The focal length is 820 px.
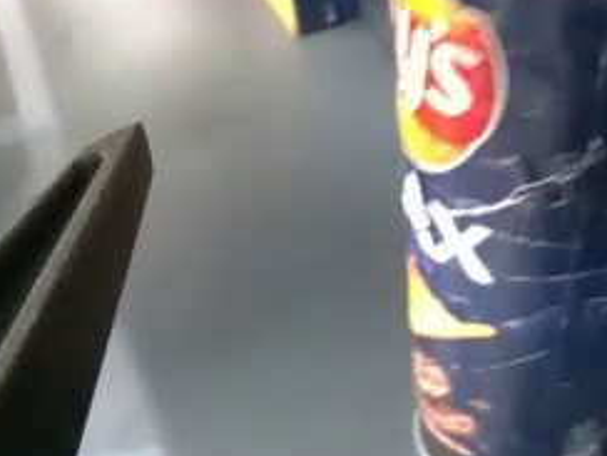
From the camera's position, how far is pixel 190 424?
0.282 m

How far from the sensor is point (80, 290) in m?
0.101

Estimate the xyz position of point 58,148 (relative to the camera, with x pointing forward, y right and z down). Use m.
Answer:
(0.377, -0.108, -0.036)

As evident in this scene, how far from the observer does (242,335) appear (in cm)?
30.1

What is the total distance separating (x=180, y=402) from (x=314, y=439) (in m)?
0.049

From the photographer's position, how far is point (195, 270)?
1.057 feet

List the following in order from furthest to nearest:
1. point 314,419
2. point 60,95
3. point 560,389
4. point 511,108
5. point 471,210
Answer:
point 60,95 > point 314,419 > point 560,389 > point 471,210 > point 511,108

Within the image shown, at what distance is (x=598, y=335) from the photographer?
0.167 metres

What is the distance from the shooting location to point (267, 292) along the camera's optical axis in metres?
0.310

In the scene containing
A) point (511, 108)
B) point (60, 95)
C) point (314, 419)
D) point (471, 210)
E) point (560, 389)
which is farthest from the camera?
point (60, 95)

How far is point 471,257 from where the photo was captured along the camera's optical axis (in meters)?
0.154

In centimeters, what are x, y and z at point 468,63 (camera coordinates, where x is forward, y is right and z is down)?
(12.1, 2.5, -2.5)

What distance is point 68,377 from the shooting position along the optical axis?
9.7 centimetres

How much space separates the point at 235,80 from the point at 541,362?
25.1 centimetres

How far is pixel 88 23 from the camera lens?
1.426ft

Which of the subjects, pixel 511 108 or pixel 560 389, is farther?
pixel 560 389

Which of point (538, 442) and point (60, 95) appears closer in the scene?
point (538, 442)

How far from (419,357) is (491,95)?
10.0cm

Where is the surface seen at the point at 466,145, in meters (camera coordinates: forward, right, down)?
(0.134, 0.027, -0.014)

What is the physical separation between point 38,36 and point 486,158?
1.164ft

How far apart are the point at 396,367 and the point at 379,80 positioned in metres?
0.150

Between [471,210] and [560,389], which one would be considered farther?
[560,389]

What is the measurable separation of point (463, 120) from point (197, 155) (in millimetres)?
242
